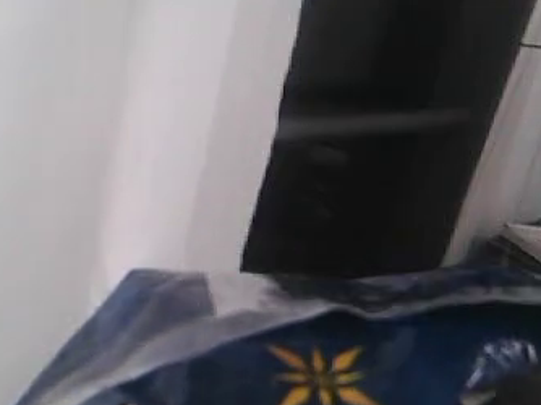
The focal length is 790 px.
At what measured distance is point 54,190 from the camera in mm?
609

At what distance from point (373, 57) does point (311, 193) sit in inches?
15.06

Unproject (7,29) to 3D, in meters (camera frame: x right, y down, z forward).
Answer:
(-0.172, -0.113, 0.530)

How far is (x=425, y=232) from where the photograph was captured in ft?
7.141

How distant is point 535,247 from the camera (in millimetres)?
2413

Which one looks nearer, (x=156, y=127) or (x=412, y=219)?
(x=156, y=127)

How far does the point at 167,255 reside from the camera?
72.4 centimetres

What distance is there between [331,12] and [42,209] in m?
1.351

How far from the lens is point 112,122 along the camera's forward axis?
62.3 centimetres

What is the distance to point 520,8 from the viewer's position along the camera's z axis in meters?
1.959

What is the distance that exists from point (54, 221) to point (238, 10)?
228 mm

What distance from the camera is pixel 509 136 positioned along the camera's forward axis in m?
2.146

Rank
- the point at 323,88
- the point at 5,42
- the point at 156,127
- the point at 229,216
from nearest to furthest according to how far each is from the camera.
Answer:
the point at 5,42 → the point at 156,127 → the point at 229,216 → the point at 323,88

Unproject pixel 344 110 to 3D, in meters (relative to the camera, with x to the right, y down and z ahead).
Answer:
(0.178, -0.220, 1.917)

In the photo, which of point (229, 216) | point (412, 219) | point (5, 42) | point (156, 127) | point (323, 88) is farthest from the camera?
point (412, 219)

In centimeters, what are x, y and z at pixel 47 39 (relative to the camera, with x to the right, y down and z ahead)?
(-15.3, -11.1, 55.4)

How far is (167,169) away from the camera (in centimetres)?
68.3

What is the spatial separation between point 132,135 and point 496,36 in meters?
1.553

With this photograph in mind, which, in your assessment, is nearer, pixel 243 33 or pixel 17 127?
pixel 17 127

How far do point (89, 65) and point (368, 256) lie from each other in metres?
1.764

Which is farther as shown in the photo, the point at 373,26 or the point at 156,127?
the point at 373,26

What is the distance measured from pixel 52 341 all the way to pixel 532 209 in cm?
204.9

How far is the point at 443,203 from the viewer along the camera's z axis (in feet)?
6.989
